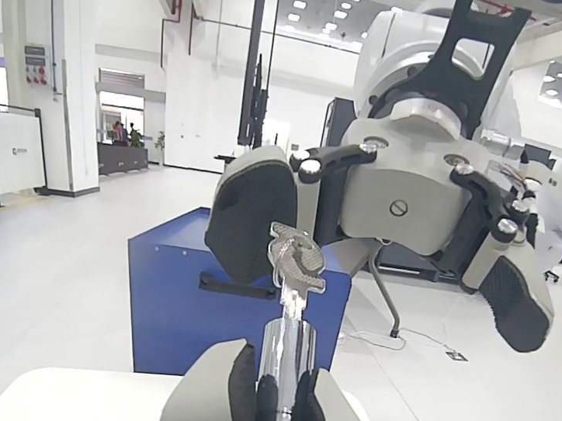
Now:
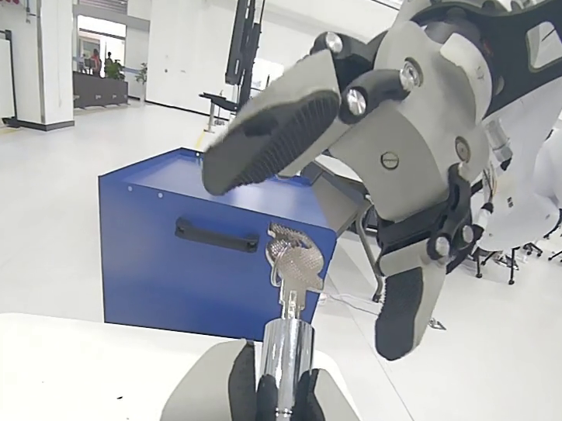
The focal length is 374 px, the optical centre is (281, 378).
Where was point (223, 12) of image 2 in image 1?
[233, 80]
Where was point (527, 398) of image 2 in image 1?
out of view
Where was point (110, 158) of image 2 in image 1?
[134, 219]
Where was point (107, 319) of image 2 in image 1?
[137, 369]
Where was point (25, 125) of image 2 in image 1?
[54, 193]
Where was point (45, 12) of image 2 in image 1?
[70, 90]
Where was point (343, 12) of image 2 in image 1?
[344, 70]
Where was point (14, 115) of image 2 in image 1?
[44, 184]
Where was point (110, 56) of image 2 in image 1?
[131, 126]
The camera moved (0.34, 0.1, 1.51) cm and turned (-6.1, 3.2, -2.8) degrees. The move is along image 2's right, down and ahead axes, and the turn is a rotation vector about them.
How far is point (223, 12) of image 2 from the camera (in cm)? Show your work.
Same point in image 1: (233, 80)
Lens distortion: too large to triangulate
Depth by eye ≈ 552.8 cm
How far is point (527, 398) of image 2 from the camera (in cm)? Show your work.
Same point in image 1: out of view, so can't triangulate
Depth by eye ≈ 201.8 cm
